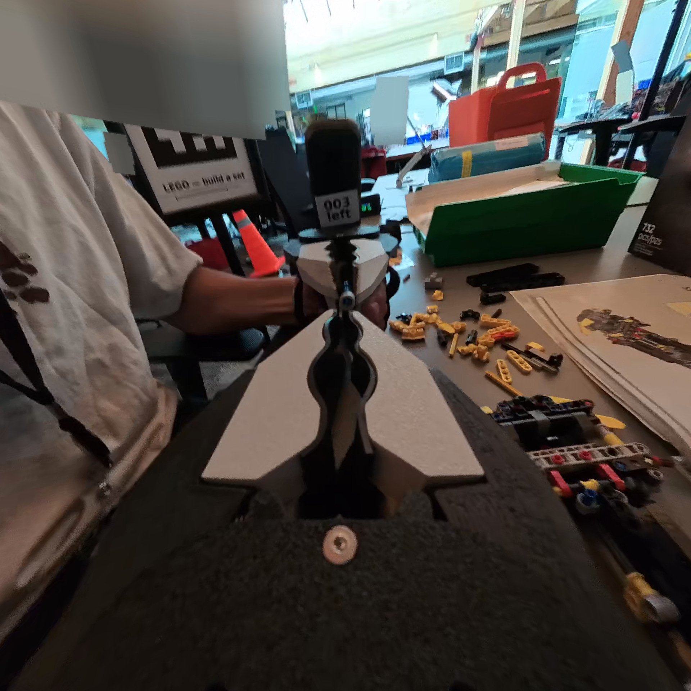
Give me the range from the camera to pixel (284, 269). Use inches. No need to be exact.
Its depth is about 108 in.
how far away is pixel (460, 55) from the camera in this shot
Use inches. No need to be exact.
Estimated at 184 in.
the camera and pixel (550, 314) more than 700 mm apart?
no
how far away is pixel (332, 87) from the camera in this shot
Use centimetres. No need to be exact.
492 cm or so.
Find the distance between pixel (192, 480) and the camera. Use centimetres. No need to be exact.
6 cm.
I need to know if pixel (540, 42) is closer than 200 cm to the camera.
no
